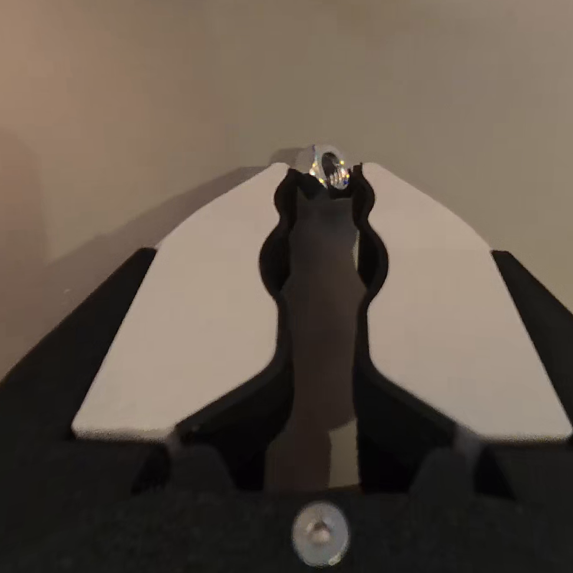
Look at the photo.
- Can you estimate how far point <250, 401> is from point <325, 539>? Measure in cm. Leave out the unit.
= 2.1
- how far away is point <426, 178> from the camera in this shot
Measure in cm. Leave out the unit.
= 15.0
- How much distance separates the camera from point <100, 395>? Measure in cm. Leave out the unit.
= 7.3
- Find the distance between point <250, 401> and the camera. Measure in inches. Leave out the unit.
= 2.9
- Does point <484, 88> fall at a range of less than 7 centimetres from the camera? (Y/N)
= N
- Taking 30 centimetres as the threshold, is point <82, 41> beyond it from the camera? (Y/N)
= N
